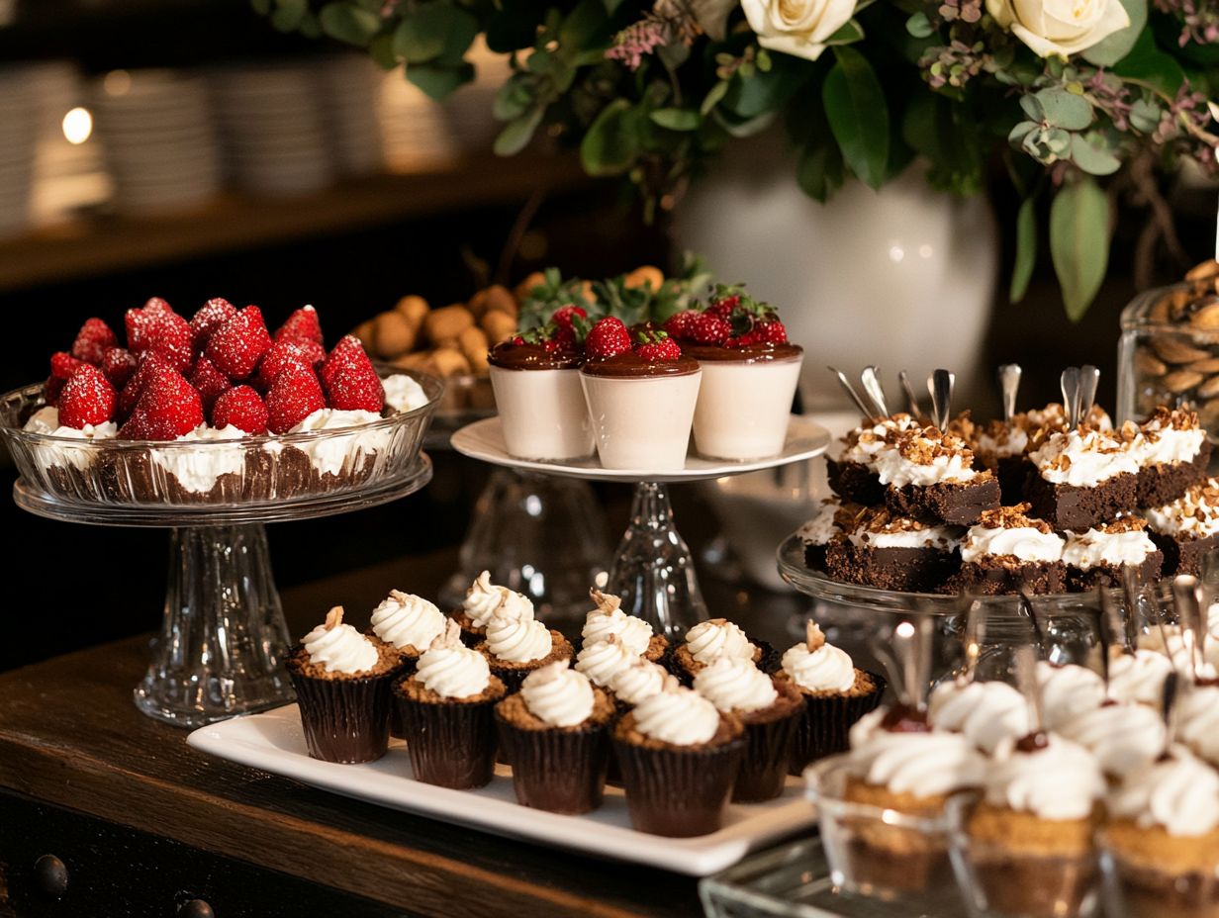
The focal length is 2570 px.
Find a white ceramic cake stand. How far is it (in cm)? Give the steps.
Pixel: (650, 524)
Edge pixels: (452, 444), (818, 455)
Span in the image = sqrt((818 - 452)**2 + (455 - 444)**2) = 366 px
Actual span ~ 19.5 cm
Distance from the camera = focal length * actual span / span in the image = 2570 * 19.5 / 366 = 136.9 cm
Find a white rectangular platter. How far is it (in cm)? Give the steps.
Pixel: (499, 802)
Edge pixels: (187, 739), (810, 822)
Span in the image = sqrt((810 - 187)**2 + (822 - 739)**2) = 629 px
Actual span ~ 26.6 cm
Distance from the camera = focal length * actual span / span in the image = 2570 * 26.6 / 629 = 108.7 cm
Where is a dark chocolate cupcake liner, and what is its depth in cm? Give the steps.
Pixel: (678, 785)
Edge pixels: (626, 790), (735, 780)
Span in the image = sqrt((735 - 626)**2 + (790 - 780)**2) = 109 px
Actual span ~ 4.4 cm
Distance from the camera = focal length * actual span / span in the image = 2570 * 4.4 / 109 = 103.7 cm
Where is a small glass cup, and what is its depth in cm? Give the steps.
Pixel: (1018, 875)
Edge pixels: (951, 849), (1097, 906)
Span in the image = sqrt((1097 - 951)**2 + (906 - 849)**2) = 157 px
Actual span ~ 5.7 cm
Distance from the camera = focal length * actual span / span in the image = 2570 * 5.7 / 157 = 93.3 cm
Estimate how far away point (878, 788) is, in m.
0.969
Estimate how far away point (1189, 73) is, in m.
1.394
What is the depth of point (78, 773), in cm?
122.9
